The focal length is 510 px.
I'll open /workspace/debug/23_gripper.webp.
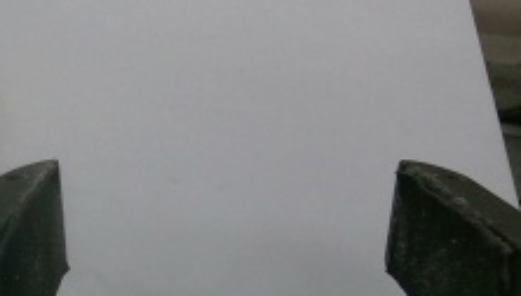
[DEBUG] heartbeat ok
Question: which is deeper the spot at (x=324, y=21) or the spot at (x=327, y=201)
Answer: spot at (x=324, y=21)

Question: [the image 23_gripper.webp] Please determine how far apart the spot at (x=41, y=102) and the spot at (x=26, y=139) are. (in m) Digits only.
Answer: 0.029

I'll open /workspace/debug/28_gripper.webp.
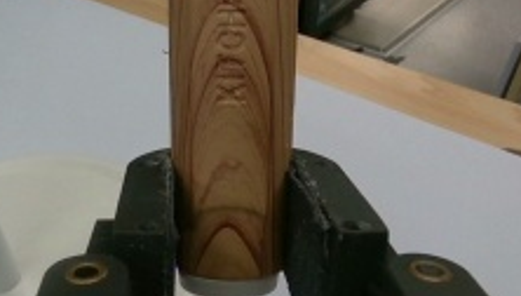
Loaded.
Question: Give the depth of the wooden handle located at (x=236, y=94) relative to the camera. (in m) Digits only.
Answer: 0.093

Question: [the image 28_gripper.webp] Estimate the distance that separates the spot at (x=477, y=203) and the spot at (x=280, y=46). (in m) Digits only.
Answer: 0.264

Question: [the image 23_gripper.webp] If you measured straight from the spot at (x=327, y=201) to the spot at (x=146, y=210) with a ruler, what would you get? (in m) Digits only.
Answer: 0.065

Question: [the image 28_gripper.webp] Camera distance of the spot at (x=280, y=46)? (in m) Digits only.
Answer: 0.096

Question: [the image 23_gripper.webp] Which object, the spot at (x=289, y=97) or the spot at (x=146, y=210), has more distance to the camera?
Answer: spot at (x=289, y=97)

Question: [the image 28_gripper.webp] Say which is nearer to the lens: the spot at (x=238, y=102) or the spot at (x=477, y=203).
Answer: spot at (x=238, y=102)

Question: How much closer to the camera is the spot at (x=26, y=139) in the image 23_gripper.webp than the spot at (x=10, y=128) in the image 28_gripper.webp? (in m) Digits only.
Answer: 0.167

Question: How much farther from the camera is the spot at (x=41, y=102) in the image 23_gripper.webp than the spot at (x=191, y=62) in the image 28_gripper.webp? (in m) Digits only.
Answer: 0.143

